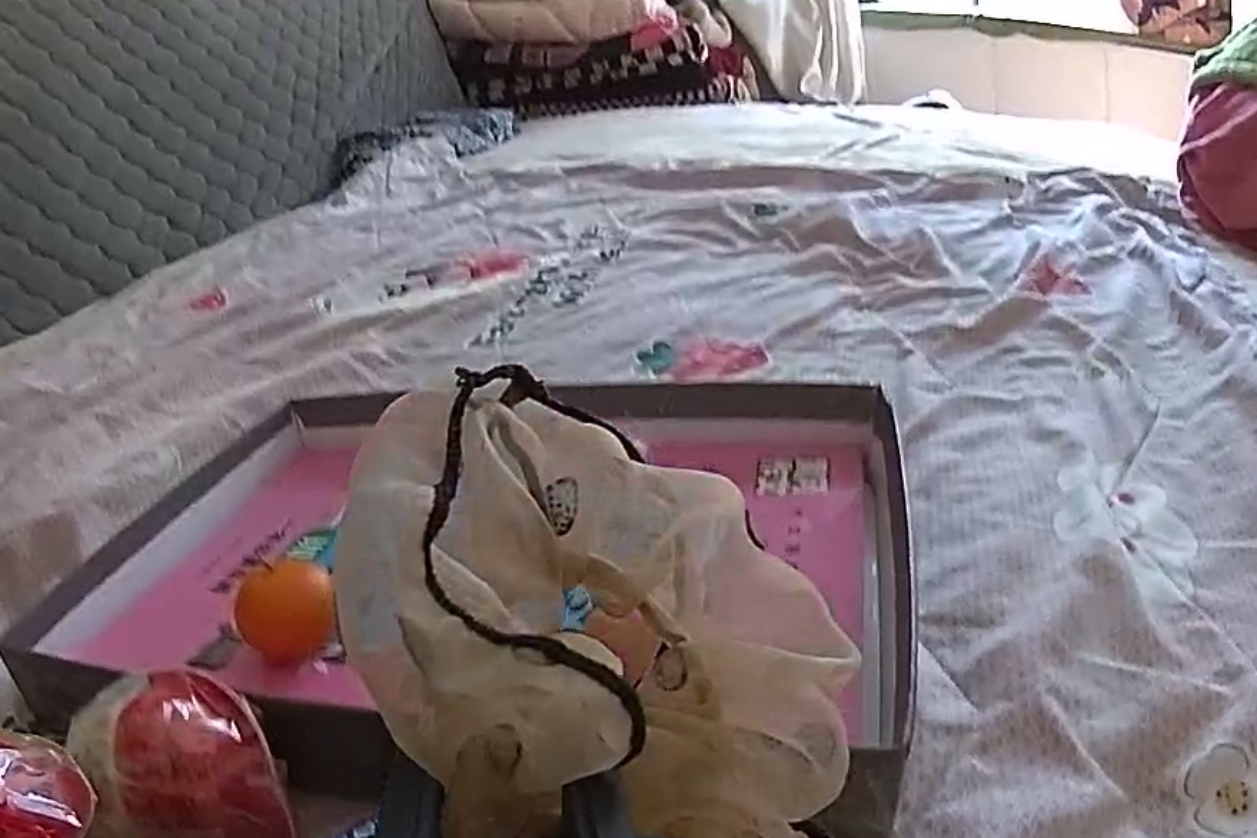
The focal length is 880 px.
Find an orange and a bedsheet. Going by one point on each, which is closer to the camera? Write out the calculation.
Orange: at (282, 608), depth ≈ 29.0 cm
Bedsheet: at (1227, 795), depth ≈ 17.8 cm
Comparison: 17.8 < 29.0
Closer: bedsheet
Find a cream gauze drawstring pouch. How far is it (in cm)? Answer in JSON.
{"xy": [559, 608], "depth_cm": 11.7}
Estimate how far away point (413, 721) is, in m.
0.11
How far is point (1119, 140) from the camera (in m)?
1.10
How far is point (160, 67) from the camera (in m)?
1.02
